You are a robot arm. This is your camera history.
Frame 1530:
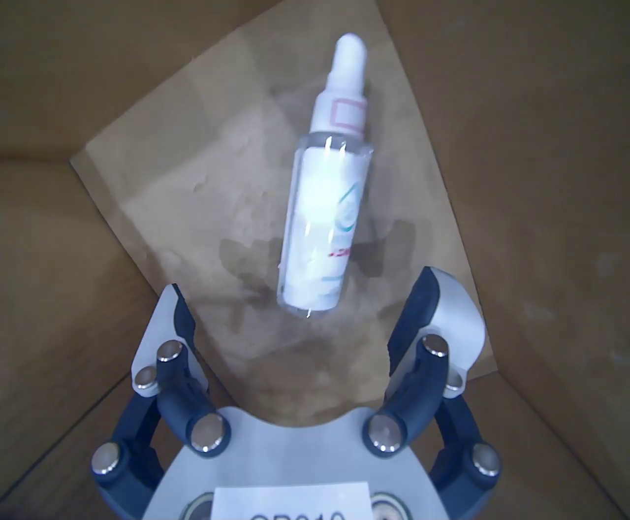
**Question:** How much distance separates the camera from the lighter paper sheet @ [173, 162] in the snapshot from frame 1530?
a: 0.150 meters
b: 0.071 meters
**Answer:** a: 0.150 meters

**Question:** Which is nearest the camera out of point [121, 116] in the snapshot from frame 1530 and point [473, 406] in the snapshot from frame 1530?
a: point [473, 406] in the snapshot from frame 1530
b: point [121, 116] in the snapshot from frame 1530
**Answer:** b: point [121, 116] in the snapshot from frame 1530

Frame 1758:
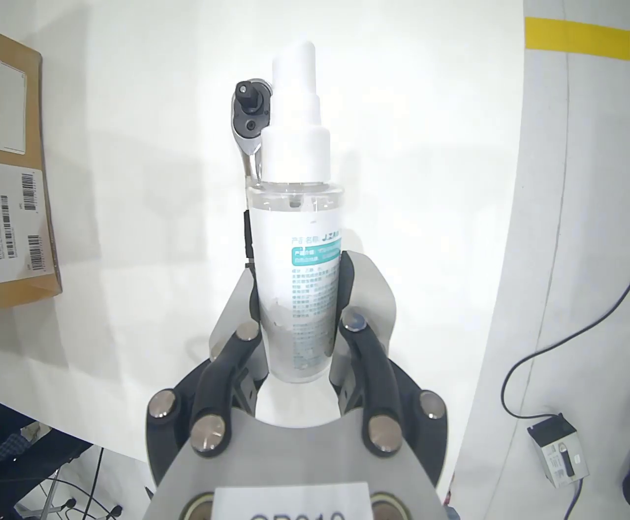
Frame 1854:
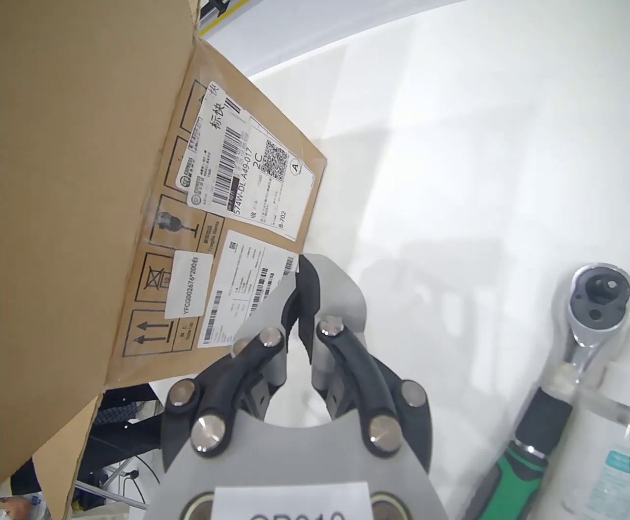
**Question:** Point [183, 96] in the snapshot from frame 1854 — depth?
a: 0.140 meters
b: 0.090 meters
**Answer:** a: 0.140 meters

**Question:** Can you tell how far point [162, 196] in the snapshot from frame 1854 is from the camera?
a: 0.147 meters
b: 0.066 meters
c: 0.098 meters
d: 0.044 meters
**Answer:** a: 0.147 meters

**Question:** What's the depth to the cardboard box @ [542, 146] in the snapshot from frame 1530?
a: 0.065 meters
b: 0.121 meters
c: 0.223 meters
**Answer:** a: 0.065 meters

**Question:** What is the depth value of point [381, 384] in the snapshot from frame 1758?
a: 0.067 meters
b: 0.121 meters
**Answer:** a: 0.067 meters

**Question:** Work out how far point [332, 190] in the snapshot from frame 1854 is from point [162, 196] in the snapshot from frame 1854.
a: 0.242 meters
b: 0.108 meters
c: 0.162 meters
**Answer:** c: 0.162 meters

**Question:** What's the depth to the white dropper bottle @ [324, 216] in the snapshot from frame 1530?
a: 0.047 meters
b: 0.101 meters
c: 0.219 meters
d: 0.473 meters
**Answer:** b: 0.101 meters

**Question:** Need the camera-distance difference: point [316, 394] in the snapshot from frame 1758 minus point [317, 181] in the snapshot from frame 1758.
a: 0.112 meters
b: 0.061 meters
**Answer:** a: 0.112 meters

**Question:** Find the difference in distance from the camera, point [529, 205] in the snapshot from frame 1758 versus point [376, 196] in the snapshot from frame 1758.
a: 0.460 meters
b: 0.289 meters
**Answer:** a: 0.460 meters

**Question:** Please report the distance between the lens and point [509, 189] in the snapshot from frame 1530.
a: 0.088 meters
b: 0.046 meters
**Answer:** a: 0.088 meters

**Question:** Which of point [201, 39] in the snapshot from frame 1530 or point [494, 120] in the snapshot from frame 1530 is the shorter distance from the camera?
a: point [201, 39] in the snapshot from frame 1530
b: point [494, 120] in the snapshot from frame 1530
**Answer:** b: point [494, 120] in the snapshot from frame 1530

